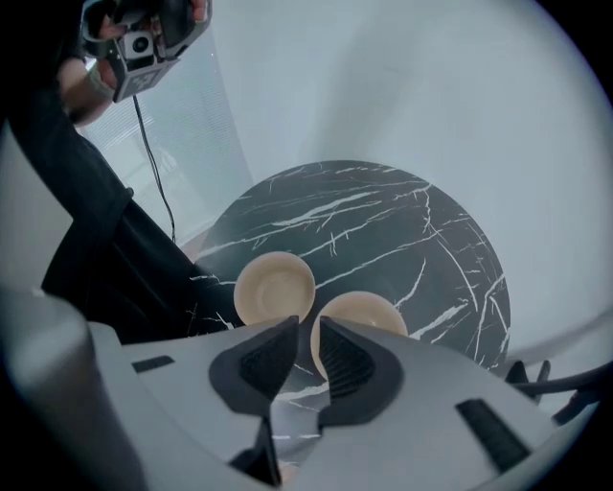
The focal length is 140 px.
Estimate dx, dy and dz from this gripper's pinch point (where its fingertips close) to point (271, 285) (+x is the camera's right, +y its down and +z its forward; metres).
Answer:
(-0.057, 0.017, 0.134)

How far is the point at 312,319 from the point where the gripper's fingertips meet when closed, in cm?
12.5

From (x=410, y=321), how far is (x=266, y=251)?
29.5 centimetres

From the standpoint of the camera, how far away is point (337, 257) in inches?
10.77

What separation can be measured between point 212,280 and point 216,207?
4.643ft

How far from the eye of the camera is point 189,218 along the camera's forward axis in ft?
4.147

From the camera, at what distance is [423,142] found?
355 mm

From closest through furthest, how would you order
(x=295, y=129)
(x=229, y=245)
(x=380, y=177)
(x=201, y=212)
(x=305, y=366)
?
(x=305, y=366) → (x=229, y=245) → (x=380, y=177) → (x=295, y=129) → (x=201, y=212)

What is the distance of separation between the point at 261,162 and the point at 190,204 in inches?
33.05

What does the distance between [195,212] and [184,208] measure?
125 millimetres

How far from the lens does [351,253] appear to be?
276mm

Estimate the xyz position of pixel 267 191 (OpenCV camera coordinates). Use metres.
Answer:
(-0.125, -0.165, 0.421)

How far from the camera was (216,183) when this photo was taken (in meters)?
1.203

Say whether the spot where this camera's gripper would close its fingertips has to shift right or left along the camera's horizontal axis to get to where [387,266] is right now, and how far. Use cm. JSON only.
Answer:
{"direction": "right", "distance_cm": 15.7}

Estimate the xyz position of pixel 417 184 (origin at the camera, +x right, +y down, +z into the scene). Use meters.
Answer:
(0.373, -0.207, 0.406)

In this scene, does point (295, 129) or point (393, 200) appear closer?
point (393, 200)

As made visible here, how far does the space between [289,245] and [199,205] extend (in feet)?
4.873

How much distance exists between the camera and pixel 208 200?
1264 mm

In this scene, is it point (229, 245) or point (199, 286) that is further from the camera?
point (229, 245)

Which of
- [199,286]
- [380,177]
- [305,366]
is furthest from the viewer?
[380,177]

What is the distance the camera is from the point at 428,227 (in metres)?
0.297

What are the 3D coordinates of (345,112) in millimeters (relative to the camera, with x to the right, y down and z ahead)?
(155, -555, 471)

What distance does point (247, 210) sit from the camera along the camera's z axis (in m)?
0.376

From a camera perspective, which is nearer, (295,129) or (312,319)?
(312,319)

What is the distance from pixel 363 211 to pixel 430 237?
0.574 feet

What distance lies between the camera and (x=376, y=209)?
1.121ft

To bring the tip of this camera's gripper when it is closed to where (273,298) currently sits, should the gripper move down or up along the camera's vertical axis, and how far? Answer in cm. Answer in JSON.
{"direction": "down", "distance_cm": 3.6}
